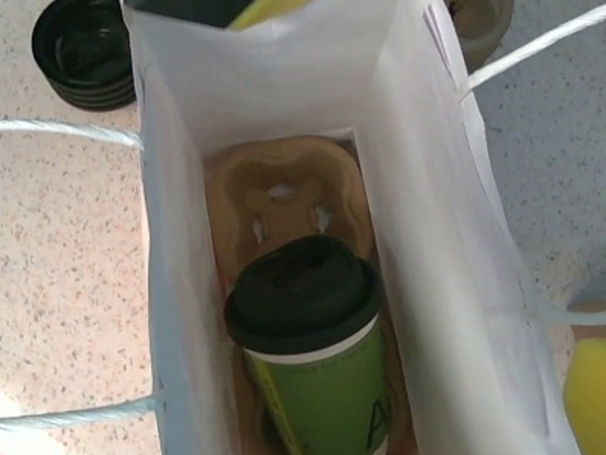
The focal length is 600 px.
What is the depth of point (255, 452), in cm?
35.3
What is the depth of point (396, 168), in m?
0.32
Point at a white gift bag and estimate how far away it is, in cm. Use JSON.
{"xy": [365, 66], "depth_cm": 30.8}
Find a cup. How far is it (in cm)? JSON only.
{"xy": [304, 306], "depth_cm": 30.8}
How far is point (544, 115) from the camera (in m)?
0.47
